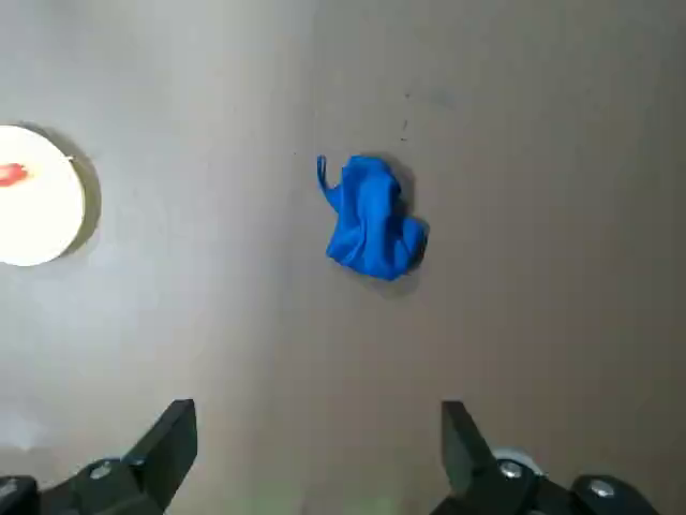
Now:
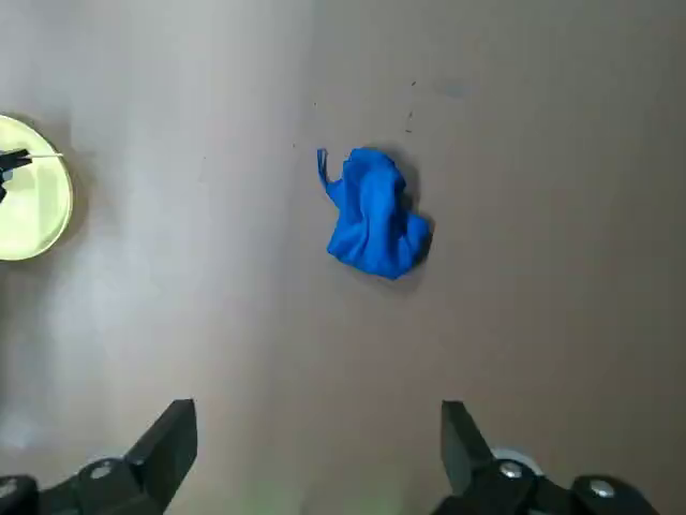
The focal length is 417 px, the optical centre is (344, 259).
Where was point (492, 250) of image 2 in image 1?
[485, 253]
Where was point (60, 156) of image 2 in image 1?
[70, 159]
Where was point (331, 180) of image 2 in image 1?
[330, 186]
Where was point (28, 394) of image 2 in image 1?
[32, 395]
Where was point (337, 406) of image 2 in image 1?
[335, 406]
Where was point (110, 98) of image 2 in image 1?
[118, 107]
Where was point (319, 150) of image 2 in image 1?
[319, 158]
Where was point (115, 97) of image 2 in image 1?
[122, 106]
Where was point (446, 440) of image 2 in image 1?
on the gripper
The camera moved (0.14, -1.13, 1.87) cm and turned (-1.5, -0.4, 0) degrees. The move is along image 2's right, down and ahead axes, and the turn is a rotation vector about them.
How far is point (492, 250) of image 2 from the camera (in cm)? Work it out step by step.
In image 1: (485, 253)
Lens distortion: small
Corrected for the turn = (485, 253) rotated by (1.5, 0.4, 0) degrees = (488, 242)
Parallax in y = 242 - 250 = -8 px, too small to triangulate
Depth by eye: about 53.8 cm
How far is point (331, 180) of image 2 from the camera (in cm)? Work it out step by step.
In image 1: (330, 186)
Lens distortion: small
Corrected for the turn = (330, 186) rotated by (1.5, 0.4, 0) degrees = (333, 175)
Parallax in y = 175 - 180 = -5 px, too small to triangulate
Depth by eye: about 52.7 cm
